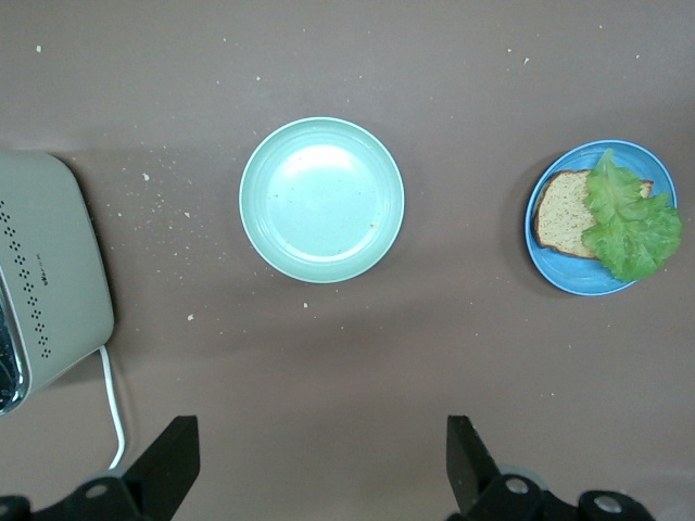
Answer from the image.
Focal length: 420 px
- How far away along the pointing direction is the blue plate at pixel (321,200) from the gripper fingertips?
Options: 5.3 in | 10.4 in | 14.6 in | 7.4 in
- 14.6 in
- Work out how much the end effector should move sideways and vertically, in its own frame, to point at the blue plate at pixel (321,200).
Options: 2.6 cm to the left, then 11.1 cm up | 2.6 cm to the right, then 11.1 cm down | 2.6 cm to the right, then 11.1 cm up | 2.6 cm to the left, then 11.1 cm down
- 2.6 cm to the left, then 11.1 cm up
